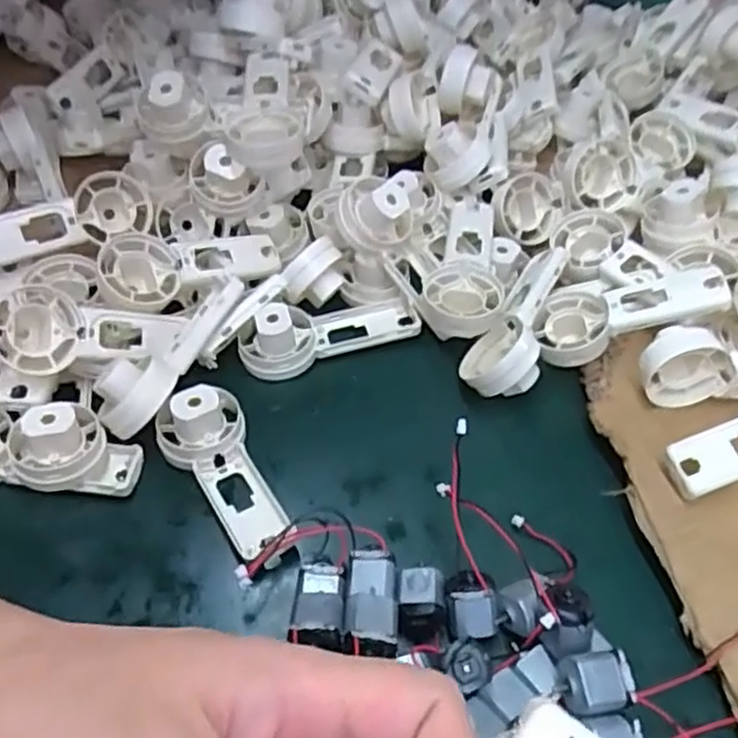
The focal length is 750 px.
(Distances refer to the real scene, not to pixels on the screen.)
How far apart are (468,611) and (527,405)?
116 millimetres

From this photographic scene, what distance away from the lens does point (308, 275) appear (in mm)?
377

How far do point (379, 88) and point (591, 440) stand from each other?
0.23 meters

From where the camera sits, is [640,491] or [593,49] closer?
[640,491]

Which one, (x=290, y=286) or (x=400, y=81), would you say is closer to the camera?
(x=290, y=286)

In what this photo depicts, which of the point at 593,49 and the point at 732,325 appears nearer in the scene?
the point at 732,325

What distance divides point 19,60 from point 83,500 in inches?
14.61

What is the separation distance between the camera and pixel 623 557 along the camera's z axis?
314 mm

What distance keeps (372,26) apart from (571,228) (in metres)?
0.19

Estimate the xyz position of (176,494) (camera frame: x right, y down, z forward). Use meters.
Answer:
(-0.086, 0.056, 0.333)

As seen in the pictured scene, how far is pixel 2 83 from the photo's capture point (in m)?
0.54

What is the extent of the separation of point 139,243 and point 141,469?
112 millimetres

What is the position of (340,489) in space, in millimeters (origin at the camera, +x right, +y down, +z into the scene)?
(-13, 55, 340)

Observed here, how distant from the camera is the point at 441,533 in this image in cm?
31.7

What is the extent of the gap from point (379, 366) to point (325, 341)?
3.2 centimetres

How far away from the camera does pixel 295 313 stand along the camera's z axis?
38.4 cm

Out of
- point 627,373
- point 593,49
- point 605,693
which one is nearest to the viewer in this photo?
point 605,693

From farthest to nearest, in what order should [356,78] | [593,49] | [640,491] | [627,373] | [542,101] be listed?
[593,49] → [542,101] → [356,78] → [627,373] → [640,491]

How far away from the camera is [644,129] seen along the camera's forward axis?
0.45 meters

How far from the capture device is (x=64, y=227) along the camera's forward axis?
39.5 centimetres

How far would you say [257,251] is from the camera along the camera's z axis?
1.306ft

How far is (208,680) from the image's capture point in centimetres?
17.9

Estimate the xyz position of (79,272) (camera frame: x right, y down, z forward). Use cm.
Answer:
(-15.3, -5.1, 39.6)
